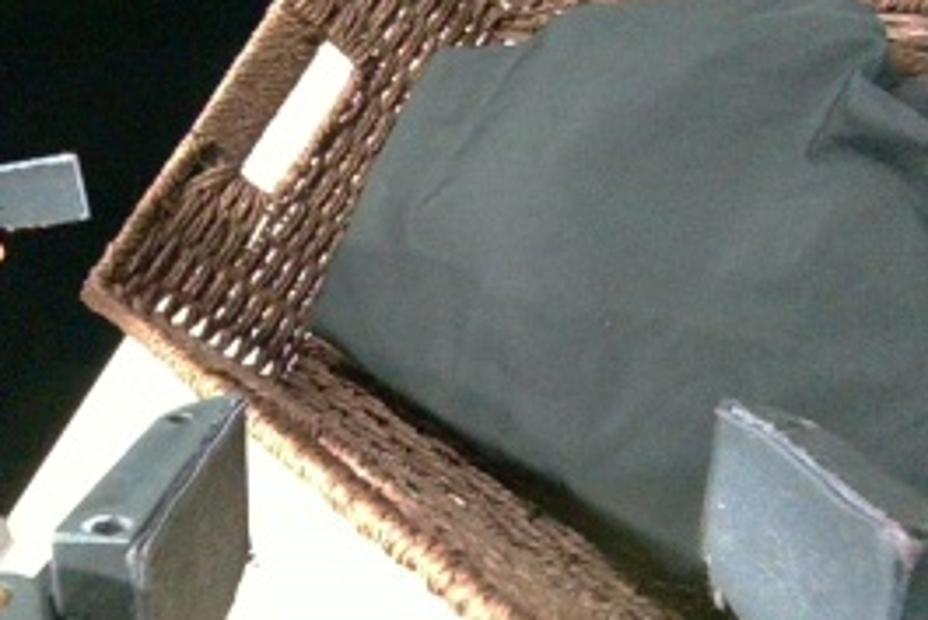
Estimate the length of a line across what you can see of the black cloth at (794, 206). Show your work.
Real size: about 15.6 cm
Opposite edges: (643, 543), (878, 23)
Apparent size = sqrt((878 - 643)^2 + (543 - 23)^2) = 571 px
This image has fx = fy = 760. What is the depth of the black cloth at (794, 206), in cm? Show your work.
Depth = focal length * real size / apparent size = 760 * 15.6 / 571 = 20.8 cm
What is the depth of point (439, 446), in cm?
31.3
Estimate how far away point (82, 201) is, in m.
0.29
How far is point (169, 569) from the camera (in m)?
0.07
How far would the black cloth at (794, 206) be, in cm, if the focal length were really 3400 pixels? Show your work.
Depth = focal length * real size / apparent size = 3400 * 15.6 / 571 = 92.9 cm
